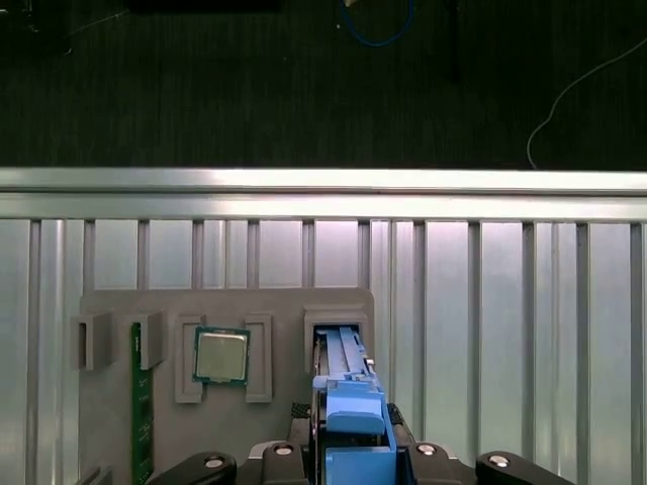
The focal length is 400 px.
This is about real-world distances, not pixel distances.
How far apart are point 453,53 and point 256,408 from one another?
44.27 inches

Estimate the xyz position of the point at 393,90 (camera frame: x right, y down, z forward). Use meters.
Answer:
(0.192, -0.429, 1.091)

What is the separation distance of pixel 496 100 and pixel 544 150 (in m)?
0.191

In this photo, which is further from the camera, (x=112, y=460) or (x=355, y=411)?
(x=112, y=460)

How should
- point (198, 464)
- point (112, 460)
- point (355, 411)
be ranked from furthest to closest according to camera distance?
point (112, 460), point (355, 411), point (198, 464)

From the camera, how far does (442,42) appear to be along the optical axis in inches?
43.26

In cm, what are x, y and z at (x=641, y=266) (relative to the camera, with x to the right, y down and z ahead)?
(23.1, 1.4, 28.7)

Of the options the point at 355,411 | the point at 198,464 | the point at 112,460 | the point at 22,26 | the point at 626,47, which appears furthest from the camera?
the point at 626,47

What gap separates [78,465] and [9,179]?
21.0cm

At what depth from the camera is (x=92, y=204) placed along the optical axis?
0.934 feet

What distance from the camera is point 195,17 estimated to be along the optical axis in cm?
108.4

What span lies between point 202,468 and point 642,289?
0.323 m

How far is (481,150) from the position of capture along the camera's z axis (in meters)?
1.096

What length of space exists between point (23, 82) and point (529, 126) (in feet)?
4.594

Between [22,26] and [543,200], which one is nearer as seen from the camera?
[543,200]

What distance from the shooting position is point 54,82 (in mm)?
1085

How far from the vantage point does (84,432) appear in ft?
0.911

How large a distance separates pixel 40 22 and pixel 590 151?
5.038 feet

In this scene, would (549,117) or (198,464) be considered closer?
(198,464)

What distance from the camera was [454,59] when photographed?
109.9 centimetres

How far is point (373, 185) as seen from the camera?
28.5 cm

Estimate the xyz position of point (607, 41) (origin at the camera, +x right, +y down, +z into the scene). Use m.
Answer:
(0.802, -0.581, 1.119)

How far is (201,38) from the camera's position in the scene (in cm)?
108.5
